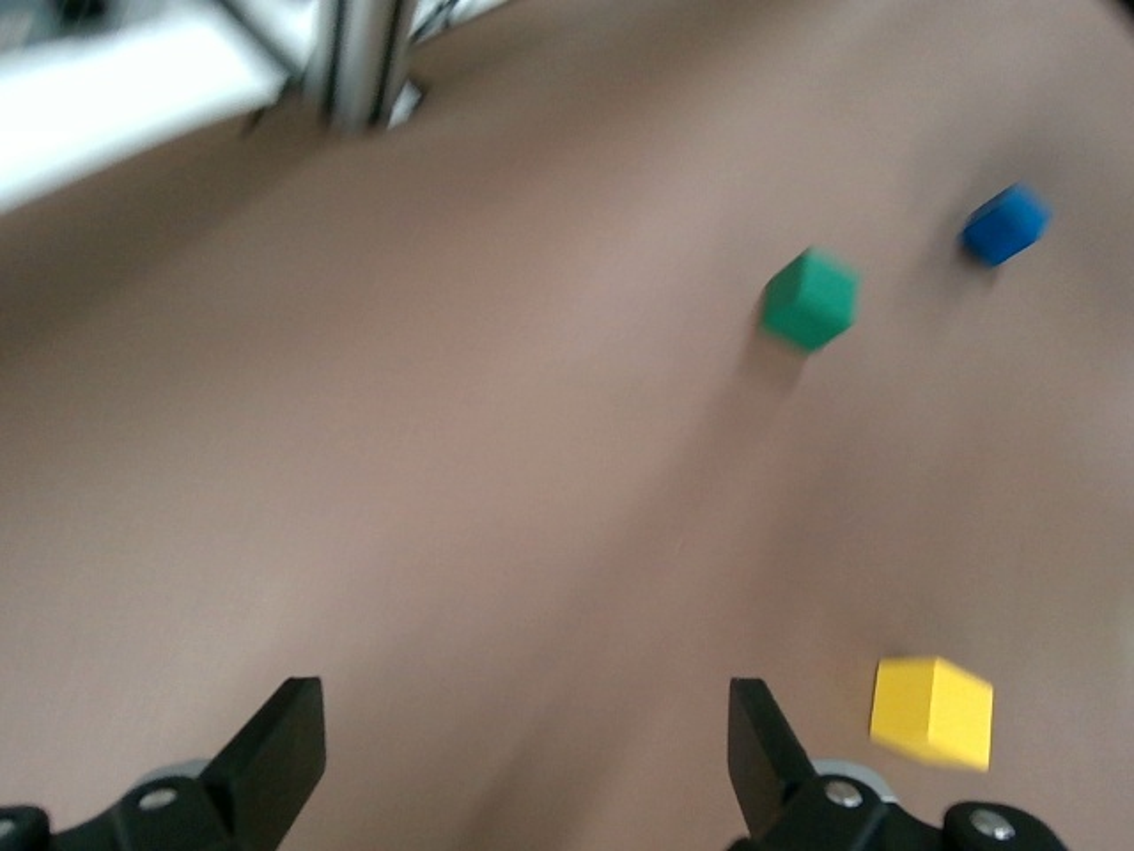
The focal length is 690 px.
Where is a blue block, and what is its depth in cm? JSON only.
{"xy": [1005, 226], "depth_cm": 65.4}
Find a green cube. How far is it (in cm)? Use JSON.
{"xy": [810, 298], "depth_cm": 48.5}
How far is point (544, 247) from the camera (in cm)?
46.7
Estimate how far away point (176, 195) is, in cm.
37.6
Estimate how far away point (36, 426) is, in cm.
31.6
